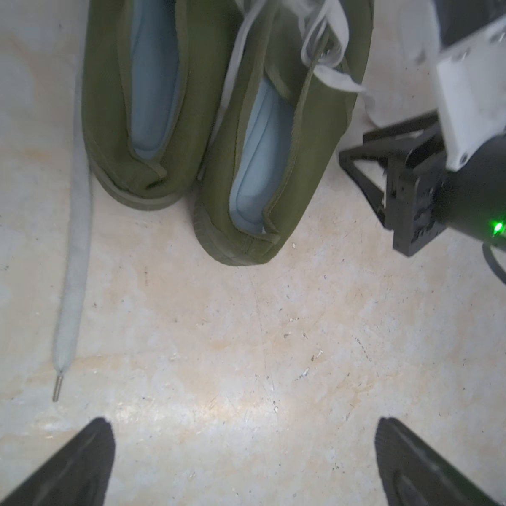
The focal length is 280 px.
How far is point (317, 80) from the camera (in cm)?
18.9
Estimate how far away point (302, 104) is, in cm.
17.5
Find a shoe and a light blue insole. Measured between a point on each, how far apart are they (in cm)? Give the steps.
Shoe: pixel (290, 92), depth ≈ 18.6 cm
Light blue insole: pixel (267, 135), depth ≈ 19.4 cm
Difference across the image ≈ 2.7 cm
Depth difference = 19.4 - 18.6 = 0.8 cm
Distance = sqrt(difference across the image^2 + depth difference^2) = sqrt(2.7^2 + 0.8^2) = 2.8 cm
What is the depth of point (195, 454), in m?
0.232
